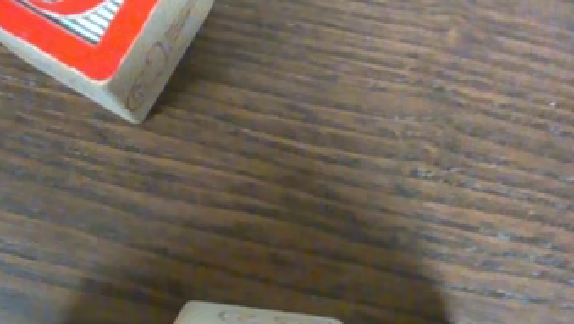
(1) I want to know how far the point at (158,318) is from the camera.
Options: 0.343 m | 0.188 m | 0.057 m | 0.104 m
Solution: 0.104 m
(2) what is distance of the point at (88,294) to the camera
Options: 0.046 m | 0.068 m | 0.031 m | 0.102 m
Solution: 0.102 m
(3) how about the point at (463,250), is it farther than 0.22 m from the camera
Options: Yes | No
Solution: No
